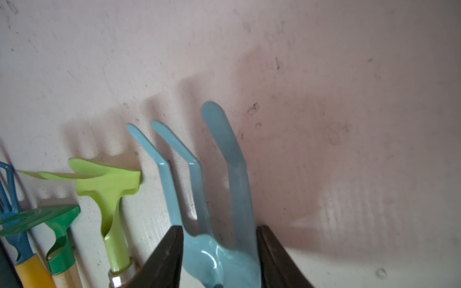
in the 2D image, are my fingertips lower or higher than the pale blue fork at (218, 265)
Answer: higher
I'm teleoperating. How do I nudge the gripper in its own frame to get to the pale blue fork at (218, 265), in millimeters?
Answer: left: 3 mm / down: 24 mm / back: 2 mm
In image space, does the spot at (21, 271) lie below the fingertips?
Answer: yes
